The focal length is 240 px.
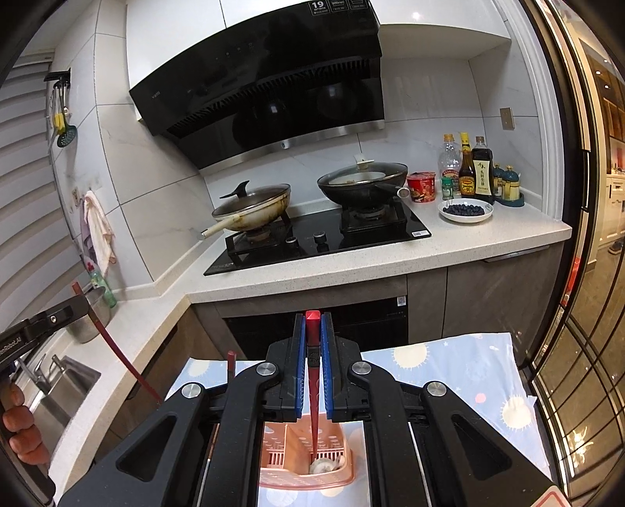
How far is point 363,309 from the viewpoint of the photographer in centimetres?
67.2

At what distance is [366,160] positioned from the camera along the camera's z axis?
667 millimetres

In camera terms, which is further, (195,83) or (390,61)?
(390,61)

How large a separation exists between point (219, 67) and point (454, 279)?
0.967m

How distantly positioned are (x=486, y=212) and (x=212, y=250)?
1.089 meters

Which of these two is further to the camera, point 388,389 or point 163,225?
point 163,225

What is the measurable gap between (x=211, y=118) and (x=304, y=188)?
0.531 m

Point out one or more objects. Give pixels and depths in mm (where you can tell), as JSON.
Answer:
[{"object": "red chopstick", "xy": [313, 382]}, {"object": "sink", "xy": [63, 386]}, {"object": "blue sun-print cloth", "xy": [469, 374], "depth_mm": 311}]

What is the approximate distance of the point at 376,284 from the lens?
0.623m

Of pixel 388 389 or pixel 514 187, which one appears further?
pixel 514 187

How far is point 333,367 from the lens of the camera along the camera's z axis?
77mm

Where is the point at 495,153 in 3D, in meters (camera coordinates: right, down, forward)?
(0.847, -0.510, 0.806)

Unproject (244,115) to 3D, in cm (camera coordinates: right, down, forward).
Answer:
(-27.7, -58.7, 81.0)

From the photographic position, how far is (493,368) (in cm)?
30.2

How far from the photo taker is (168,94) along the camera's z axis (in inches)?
23.11

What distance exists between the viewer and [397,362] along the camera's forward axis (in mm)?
382

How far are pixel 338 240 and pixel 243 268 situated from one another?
31.6 cm

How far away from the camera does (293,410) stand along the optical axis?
2.40 inches
